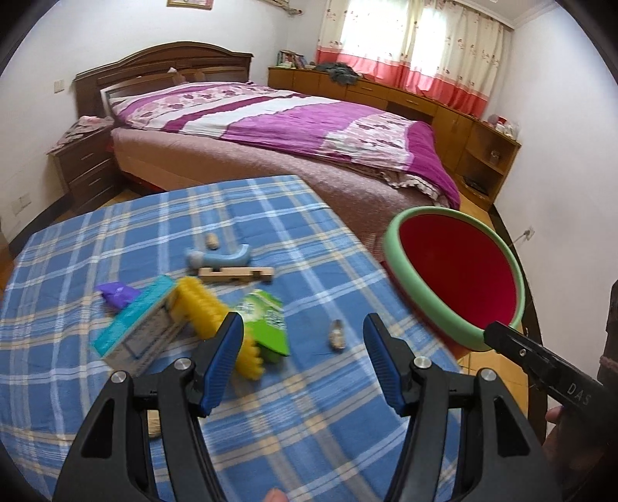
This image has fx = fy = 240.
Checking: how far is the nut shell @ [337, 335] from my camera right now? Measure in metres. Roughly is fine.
~0.20 m
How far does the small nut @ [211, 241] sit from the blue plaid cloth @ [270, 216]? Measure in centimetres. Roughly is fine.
~10 cm
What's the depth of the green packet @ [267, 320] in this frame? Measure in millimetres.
~187 mm
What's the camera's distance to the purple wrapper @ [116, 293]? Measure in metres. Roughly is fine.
~0.17 m
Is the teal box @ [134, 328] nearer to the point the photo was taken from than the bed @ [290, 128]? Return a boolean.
True
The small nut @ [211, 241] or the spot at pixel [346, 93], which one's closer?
The small nut @ [211, 241]
